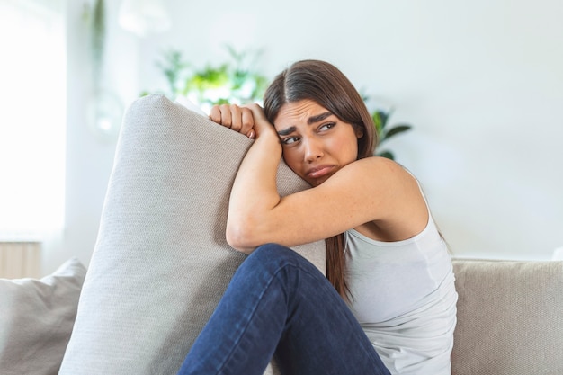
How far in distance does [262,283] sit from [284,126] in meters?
0.47

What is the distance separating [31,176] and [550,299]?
111 inches

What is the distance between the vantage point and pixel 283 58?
364 cm

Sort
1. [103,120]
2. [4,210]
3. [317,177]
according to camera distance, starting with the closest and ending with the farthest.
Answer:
1. [317,177]
2. [4,210]
3. [103,120]

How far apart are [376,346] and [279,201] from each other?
41cm

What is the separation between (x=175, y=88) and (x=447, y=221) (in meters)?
1.93

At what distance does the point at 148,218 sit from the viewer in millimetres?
1007

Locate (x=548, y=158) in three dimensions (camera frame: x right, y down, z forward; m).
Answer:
(1.41, -0.15, 2.97)

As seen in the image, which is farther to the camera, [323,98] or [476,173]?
[476,173]

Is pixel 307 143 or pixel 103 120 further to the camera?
pixel 103 120

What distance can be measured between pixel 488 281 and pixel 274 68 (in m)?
2.51

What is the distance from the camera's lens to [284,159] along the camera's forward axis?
1312mm

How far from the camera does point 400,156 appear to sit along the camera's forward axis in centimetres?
331

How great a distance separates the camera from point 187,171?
104 cm

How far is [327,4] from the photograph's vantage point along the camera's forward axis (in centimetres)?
351

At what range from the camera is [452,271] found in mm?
1410

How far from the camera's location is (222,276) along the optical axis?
104 centimetres

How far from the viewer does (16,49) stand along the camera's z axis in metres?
3.14

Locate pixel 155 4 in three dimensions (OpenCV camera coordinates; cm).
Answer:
(-73, -106, 327)

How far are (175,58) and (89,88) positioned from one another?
0.61 metres

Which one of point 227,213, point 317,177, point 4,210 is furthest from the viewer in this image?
point 4,210

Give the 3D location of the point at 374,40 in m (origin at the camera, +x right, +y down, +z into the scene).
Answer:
(0.56, -0.88, 3.39)

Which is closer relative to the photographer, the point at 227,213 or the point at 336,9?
the point at 227,213
